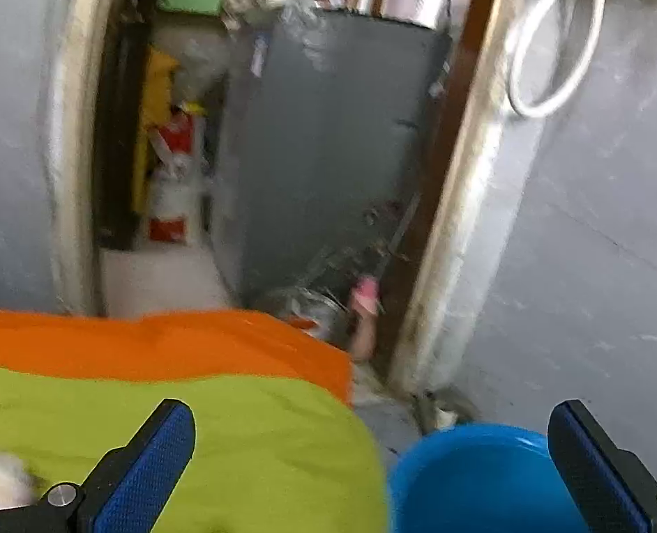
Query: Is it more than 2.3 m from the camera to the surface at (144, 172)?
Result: No.
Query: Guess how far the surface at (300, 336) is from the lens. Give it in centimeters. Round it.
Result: 34 cm.
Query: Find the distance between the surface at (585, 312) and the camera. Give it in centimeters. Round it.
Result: 65 cm.
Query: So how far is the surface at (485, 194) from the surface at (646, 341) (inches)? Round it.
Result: 17 in.
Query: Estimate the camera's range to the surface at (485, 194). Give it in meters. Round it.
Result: 0.80 m.
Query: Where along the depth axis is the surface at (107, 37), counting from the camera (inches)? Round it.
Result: 22 in.
